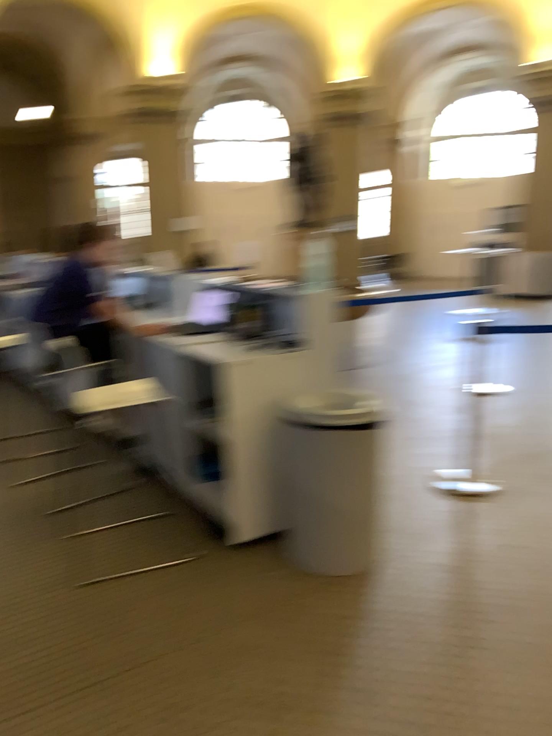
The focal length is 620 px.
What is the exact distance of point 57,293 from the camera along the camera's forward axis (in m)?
3.22

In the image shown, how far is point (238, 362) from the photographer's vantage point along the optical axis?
2.81m

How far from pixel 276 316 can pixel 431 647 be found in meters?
1.93

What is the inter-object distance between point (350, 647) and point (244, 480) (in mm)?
887

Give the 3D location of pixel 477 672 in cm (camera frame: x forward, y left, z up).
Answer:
(207, -67, -103)

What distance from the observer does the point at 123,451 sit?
4055 millimetres

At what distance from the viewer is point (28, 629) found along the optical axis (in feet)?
7.55

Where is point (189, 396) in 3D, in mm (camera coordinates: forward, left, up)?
(3352, 476, -169)

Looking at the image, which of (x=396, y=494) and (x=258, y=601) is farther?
(x=396, y=494)

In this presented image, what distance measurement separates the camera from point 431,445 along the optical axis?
4164 mm

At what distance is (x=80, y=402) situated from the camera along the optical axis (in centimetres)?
258

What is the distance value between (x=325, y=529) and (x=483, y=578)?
71 cm

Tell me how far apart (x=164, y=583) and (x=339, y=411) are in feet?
3.40

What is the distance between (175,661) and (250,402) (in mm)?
1107

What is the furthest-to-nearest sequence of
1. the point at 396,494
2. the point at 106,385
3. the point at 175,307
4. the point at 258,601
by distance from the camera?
the point at 175,307 → the point at 396,494 → the point at 106,385 → the point at 258,601

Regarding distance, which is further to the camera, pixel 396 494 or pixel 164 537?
pixel 396 494

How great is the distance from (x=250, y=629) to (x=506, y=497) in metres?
1.78

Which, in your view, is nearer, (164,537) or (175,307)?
(164,537)

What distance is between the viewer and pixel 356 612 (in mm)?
2400

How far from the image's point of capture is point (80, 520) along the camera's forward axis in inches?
124

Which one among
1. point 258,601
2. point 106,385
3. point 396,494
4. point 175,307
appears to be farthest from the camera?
point 175,307

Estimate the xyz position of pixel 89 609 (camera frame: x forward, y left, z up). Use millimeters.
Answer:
(2410, 737, -955)

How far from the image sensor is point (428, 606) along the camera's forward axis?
243 centimetres
